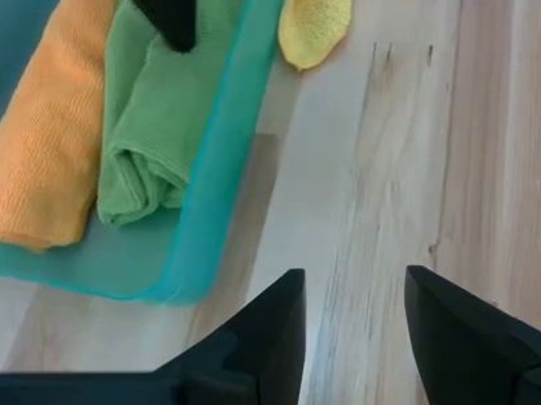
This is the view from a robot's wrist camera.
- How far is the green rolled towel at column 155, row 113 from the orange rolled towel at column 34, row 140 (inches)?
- 3.3 in
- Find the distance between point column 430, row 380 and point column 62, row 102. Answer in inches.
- 10.5 in
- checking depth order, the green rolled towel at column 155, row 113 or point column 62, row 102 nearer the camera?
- the green rolled towel at column 155, row 113
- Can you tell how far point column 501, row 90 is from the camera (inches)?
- 10.0 in
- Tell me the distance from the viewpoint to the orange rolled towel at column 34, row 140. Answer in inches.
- 10.4 in
